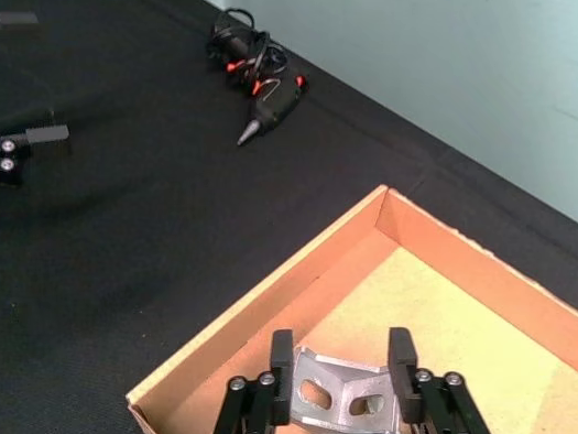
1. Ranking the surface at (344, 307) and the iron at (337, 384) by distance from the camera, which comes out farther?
the surface at (344, 307)
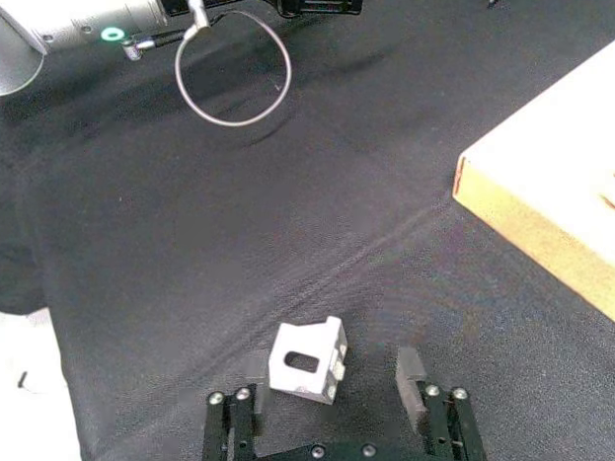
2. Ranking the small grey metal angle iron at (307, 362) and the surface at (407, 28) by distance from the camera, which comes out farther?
the surface at (407, 28)
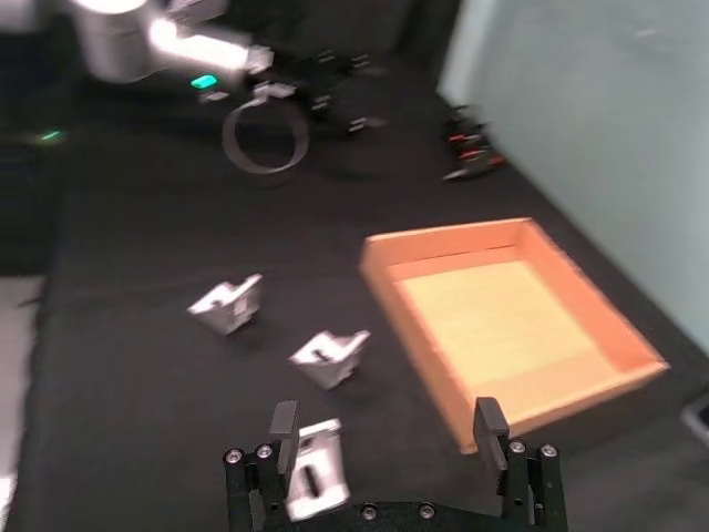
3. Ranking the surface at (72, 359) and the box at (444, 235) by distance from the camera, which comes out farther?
the box at (444, 235)
